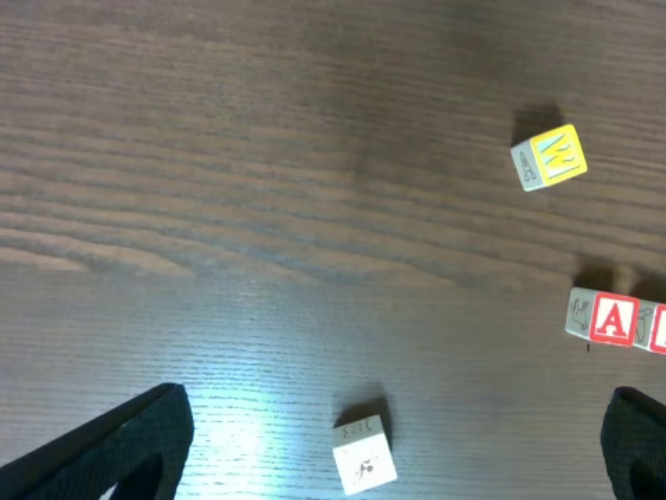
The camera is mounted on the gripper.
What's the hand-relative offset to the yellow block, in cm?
right: 9.7, up: 0.8, forward: 19.3

